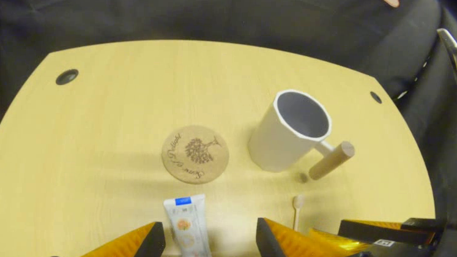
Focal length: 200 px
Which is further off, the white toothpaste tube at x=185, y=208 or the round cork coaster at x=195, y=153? The round cork coaster is the farther one.
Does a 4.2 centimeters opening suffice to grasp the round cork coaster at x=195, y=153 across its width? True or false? False
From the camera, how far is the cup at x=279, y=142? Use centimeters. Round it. About 20 centimeters from the camera.
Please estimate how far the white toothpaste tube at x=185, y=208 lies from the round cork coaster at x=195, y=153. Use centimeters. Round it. About 8 centimeters, straight-line.
